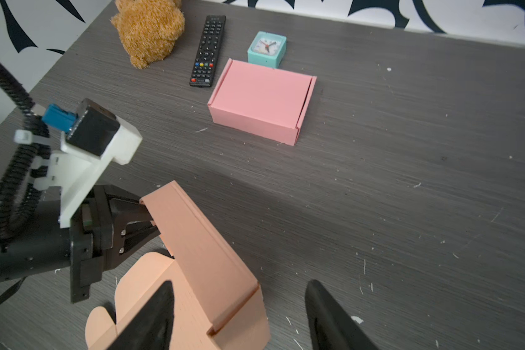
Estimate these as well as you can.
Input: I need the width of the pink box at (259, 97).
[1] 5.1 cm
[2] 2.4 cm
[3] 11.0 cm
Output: 3
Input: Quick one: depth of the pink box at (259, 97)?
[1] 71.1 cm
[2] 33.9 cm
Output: 2
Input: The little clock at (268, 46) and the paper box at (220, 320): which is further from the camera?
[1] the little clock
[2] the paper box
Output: 1
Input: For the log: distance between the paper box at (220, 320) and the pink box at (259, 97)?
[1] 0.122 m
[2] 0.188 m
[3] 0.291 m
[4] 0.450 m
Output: 3
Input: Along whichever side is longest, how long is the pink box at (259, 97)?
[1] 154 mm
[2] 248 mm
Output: 1
